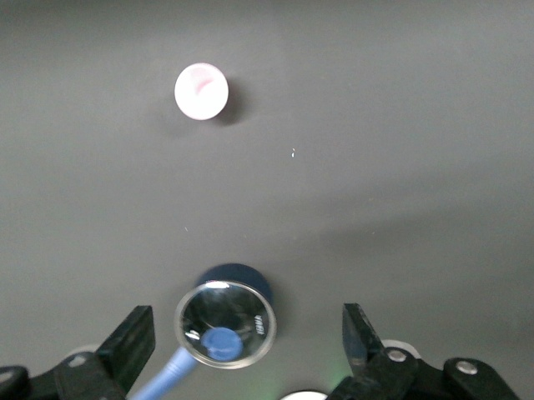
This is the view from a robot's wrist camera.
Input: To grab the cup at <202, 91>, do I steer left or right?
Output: left
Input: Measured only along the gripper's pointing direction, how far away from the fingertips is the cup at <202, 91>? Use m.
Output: roughly 0.338 meters
